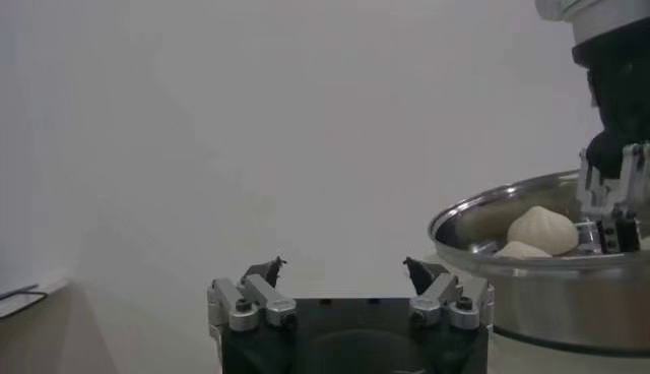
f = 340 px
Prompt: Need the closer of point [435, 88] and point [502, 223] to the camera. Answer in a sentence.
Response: When point [435, 88] and point [502, 223] are compared by distance to the camera, the closer is point [502, 223].

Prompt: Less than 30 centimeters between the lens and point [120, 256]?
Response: No

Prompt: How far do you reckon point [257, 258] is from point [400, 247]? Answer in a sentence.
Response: The actual distance between point [257, 258] and point [400, 247] is close to 27.5 centimeters.

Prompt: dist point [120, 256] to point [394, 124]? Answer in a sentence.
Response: The distance from point [120, 256] to point [394, 124] is 56.7 centimeters.

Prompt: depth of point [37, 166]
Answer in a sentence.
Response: Along the camera's viewing axis, point [37, 166] is 59.4 centimeters out.

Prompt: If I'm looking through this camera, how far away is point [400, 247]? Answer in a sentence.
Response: By my estimate, point [400, 247] is 64.4 centimeters from the camera.

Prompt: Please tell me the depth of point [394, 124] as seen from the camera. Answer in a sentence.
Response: The range from the camera to point [394, 124] is 60.3 centimeters.

